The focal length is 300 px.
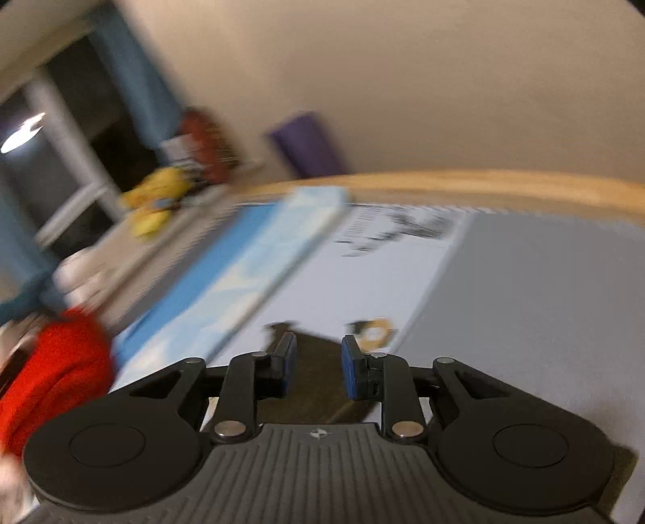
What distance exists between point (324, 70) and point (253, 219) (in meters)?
0.635

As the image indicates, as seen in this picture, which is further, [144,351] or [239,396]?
[144,351]

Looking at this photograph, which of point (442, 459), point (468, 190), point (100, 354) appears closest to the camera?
point (442, 459)

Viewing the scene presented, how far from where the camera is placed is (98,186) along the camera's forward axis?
1585 mm

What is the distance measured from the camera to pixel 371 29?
0.701 meters

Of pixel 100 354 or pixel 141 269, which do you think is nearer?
pixel 100 354

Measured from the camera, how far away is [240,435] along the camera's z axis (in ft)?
0.178

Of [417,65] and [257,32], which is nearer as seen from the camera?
[417,65]

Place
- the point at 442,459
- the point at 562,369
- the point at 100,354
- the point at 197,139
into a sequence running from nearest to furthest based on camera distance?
1. the point at 442,459
2. the point at 562,369
3. the point at 100,354
4. the point at 197,139

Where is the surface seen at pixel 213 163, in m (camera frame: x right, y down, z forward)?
(-0.489, -0.496, 1.257)

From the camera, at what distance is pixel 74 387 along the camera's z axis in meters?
0.578

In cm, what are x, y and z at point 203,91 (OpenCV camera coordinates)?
(-54.2, -83.5, 113.8)

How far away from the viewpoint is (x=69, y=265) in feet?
3.267

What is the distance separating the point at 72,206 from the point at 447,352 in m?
2.237

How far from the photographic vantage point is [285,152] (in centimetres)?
118.0

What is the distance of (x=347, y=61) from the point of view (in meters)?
0.859

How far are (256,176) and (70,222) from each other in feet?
4.609

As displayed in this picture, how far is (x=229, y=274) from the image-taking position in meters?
0.819

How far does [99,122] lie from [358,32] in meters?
1.832

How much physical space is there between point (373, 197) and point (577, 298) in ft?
1.684

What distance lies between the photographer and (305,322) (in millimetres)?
516

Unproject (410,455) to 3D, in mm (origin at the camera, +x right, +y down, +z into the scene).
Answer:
(17, 36, 48)

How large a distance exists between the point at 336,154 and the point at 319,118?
0.175 m
